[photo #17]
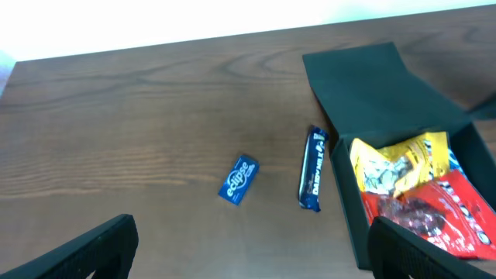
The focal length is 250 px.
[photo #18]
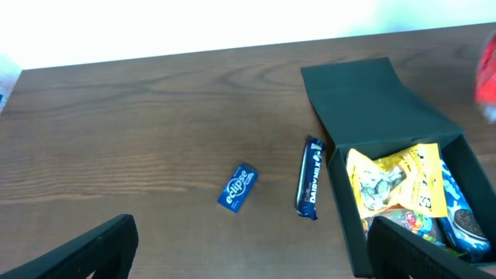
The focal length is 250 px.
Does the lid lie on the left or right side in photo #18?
right

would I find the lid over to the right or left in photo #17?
right

